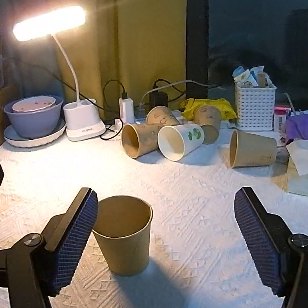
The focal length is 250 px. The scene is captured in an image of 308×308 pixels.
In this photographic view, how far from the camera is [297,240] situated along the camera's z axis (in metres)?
0.075

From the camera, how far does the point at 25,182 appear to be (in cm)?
44.0

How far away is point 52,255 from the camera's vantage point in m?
0.075

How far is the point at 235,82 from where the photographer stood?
1.931ft

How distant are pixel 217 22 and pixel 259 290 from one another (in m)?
0.665

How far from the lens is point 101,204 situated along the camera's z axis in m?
0.277

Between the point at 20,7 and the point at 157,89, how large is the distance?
18.05 inches

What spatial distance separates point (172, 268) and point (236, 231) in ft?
0.344

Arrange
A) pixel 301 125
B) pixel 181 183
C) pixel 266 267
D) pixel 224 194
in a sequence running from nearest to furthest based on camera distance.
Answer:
pixel 266 267 → pixel 224 194 → pixel 181 183 → pixel 301 125

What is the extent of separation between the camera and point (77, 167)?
49.5 cm

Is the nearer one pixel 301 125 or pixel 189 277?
pixel 189 277

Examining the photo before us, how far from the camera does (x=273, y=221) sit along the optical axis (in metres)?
0.090

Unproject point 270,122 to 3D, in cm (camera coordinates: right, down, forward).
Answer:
(30.2, -7.7, 58.7)

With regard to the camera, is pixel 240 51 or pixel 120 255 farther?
pixel 240 51

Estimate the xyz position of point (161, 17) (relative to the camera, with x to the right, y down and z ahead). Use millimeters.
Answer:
(17, -337, 547)

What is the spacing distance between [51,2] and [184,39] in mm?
361

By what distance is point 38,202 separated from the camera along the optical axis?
1.279ft
